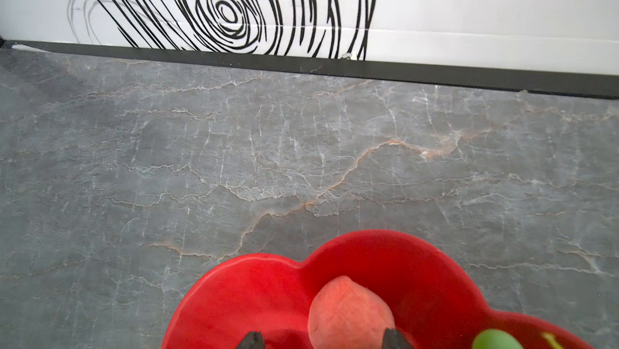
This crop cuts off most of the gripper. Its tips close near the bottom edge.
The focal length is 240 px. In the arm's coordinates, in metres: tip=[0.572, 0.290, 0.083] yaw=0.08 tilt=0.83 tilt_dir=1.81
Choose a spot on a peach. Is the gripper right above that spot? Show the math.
Peach: at (351, 317)
Where the gripper would land: (330, 336)
Gap right in the picture ≈ 0.011 m
Gap up in the picture ≈ 0.008 m
Picture right, in the arm's axes = (cos(yaw), sin(yaw)) = (cos(0.08), sin(0.08)) = (0.997, 0.080)
Picture up, in the arm's axes = (-sin(yaw), cos(yaw)) = (-0.080, 0.997)
Move = gap right × picture right + gap up × picture up = 0.011 × (0.997, 0.080) + 0.008 × (-0.080, 0.997) = (0.010, 0.009) m
New position = tip + move = (0.572, 0.290) + (0.010, 0.009) = (0.582, 0.299) m
Distance to move = √(0.010² + 0.009²) = 0.013 m
Lined up (within 0.02 m)? 0.013 < 0.02, so yes
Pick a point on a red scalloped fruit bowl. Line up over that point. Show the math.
Red scalloped fruit bowl: at (257, 291)
Where the gripper would land: (330, 336)
Gap right in the picture ≈ -0.043 m
Gap up in the picture ≈ 0.019 m
Picture right, in the arm's axes = (cos(yaw), sin(yaw)) = (cos(0.08), sin(0.08)) = (0.997, 0.080)
Picture up, in the arm's axes = (-sin(yaw), cos(yaw)) = (-0.080, 0.997)
Move = gap right × picture right + gap up × picture up = -0.043 × (0.997, 0.080) + 0.019 × (-0.080, 0.997) = (-0.044, 0.016) m
New position = tip + move = (0.572, 0.290) + (-0.044, 0.016) = (0.528, 0.306) m
Distance to move = √((-0.044)² + 0.016²) = 0.047 m
Lined up to begin with (within 0.02 m)? 0.047 ≥ 0.02, so no
